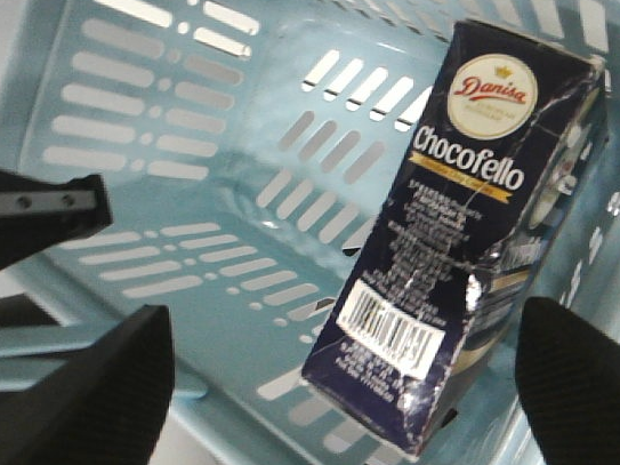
Depth reading at the light blue basket? Give it in centimetres. Leave out the unit.
36.9

The light blue basket — left of the gripper or not?
yes

